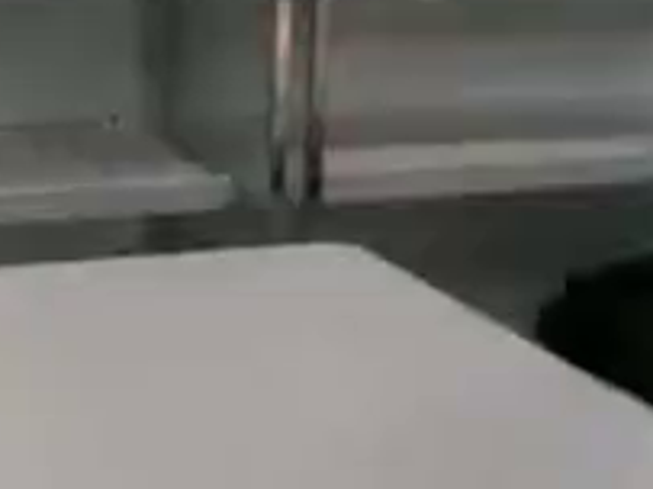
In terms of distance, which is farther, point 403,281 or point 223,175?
point 223,175

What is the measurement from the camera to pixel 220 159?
1349 millimetres

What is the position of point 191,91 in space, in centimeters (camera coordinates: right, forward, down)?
(-18.7, 145.5, -20.3)

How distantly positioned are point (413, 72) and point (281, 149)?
0.614 m

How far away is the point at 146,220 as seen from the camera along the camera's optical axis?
154.3 cm

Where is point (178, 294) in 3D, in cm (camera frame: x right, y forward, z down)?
(-8.6, 60.9, 2.9)

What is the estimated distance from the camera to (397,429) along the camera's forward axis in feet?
1.450

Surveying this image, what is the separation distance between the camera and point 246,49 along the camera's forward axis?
1239mm

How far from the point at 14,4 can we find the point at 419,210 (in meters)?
0.688

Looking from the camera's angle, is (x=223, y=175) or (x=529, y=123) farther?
(x=529, y=123)

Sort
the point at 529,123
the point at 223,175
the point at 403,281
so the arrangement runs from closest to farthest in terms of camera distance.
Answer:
1. the point at 403,281
2. the point at 223,175
3. the point at 529,123

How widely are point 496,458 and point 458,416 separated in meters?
0.041

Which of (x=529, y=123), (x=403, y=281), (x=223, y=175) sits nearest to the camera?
(x=403, y=281)

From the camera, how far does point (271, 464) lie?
1.325ft

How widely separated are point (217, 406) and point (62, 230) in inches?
44.05

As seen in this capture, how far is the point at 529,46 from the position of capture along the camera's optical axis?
1.802 metres

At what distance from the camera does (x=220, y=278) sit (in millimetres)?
642

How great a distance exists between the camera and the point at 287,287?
634 mm

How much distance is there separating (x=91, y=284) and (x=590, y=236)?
1.374m

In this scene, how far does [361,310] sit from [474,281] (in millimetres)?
1221

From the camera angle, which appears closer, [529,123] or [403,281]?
[403,281]

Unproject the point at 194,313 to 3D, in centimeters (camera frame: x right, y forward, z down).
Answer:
(-7.3, 57.7, 3.8)

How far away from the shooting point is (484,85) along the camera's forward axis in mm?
1783
